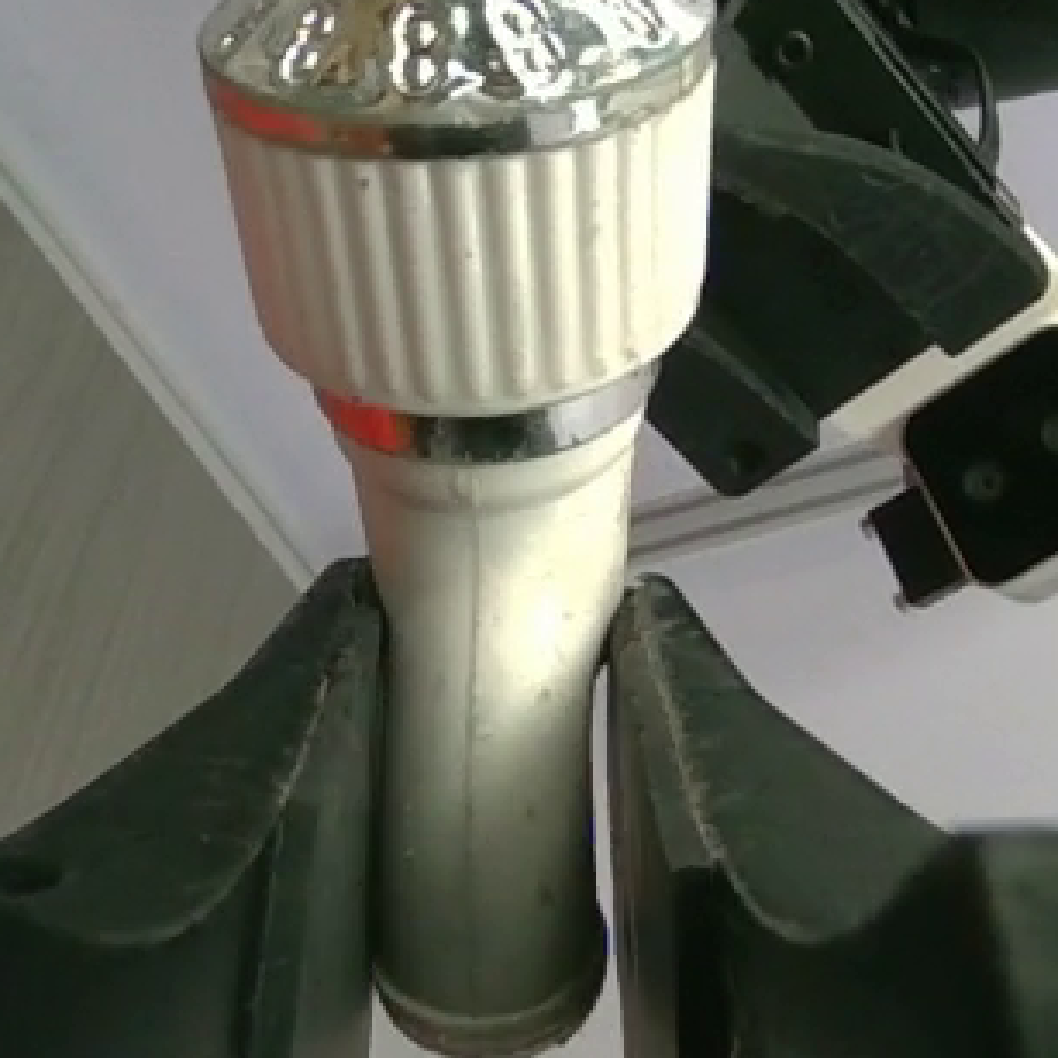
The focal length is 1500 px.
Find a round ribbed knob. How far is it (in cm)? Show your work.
Location: (453, 56)
Opposite edges: (225, 155), (708, 155)
Apparent size = 708 − 225 = 483 px
Physical size ≈ 3.5 cm
Distance from the camera = focal length × physical size / apparent size = 1500 × 3.5 / 483 = 10.9 cm
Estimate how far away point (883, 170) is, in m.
0.234
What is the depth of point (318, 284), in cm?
10.8
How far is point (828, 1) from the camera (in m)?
0.244
